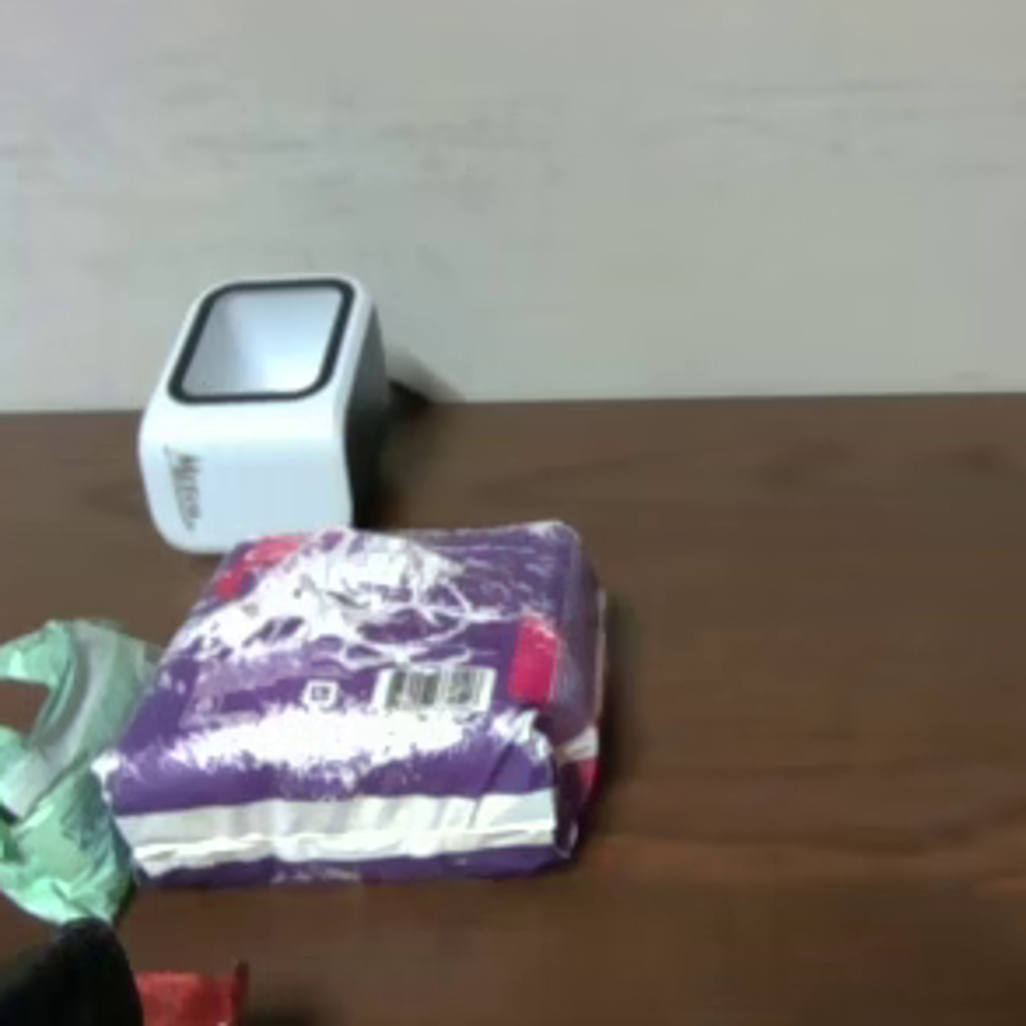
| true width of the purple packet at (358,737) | 0.128 metres. |
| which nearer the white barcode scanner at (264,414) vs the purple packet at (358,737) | The purple packet. |
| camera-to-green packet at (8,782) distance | 0.305 metres. |
